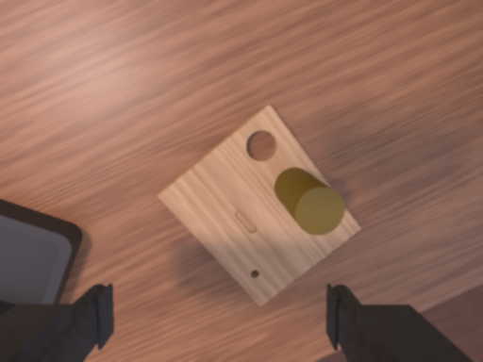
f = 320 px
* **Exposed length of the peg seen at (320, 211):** 5 cm
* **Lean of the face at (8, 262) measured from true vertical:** 90°
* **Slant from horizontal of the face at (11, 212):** 90°
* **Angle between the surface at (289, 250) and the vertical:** 90°
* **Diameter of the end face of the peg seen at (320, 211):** 3 cm
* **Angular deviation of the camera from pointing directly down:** 16°
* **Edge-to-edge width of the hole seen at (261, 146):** 2 cm
